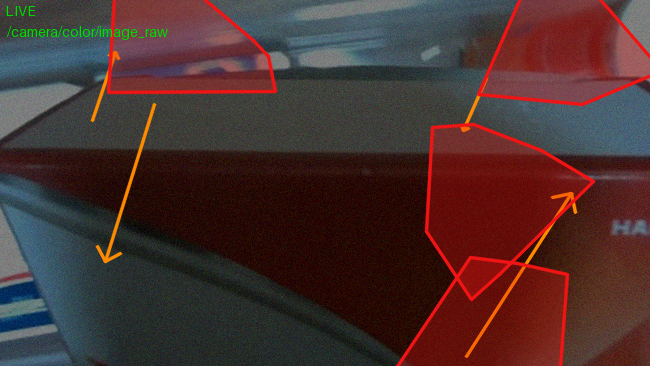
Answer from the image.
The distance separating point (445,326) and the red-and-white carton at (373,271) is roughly 0.01 metres.
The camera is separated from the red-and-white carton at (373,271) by 0.05 metres.
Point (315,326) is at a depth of 0.05 metres.
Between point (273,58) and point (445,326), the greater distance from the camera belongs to point (273,58).
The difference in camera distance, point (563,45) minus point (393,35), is -0.10 metres.
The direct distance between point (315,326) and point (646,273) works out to 0.03 metres.
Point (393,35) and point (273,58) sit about 0.06 metres from each other.
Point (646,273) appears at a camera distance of 0.05 metres.
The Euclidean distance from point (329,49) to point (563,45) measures 0.13 metres.
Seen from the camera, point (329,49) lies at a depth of 0.26 metres.
